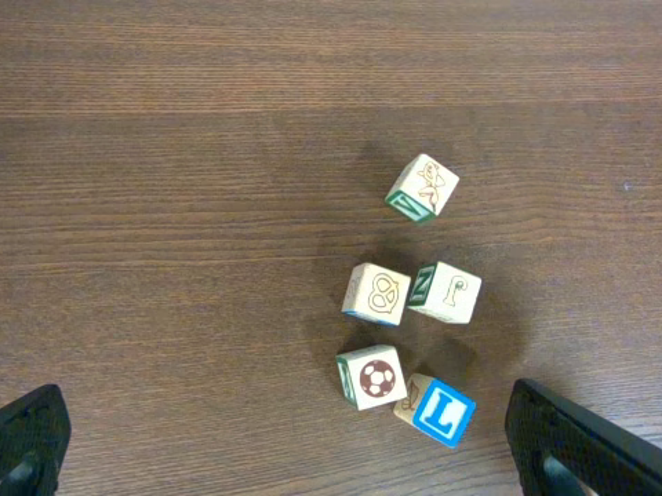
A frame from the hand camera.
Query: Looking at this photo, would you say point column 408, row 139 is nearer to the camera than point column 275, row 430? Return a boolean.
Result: False
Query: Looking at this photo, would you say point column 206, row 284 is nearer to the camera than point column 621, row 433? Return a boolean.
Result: False
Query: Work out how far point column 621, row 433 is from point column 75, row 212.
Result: 289 mm.
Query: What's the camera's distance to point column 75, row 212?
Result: 269 mm.
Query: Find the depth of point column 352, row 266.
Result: 303 mm.
